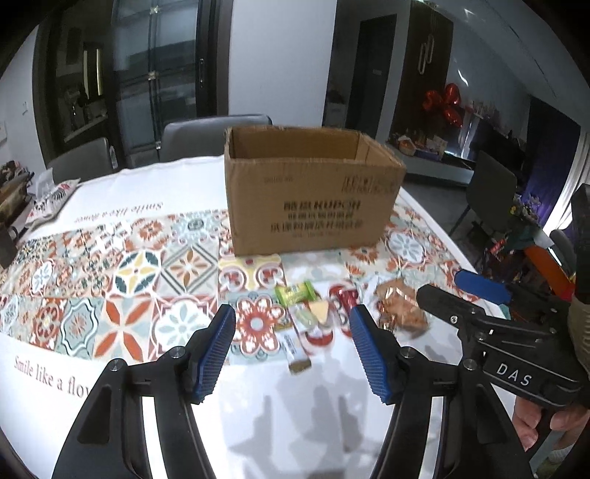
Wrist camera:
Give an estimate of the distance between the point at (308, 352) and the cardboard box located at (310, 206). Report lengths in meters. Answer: That's roughly 0.171 m.
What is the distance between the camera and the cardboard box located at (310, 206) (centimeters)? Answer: Its depth is about 27.6 cm.
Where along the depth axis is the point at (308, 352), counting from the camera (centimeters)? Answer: Approximately 23.1 cm.
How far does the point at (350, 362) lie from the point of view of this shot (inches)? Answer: That's 8.8 in.
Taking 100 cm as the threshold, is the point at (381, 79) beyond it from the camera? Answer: yes
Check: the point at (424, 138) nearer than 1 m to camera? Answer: no
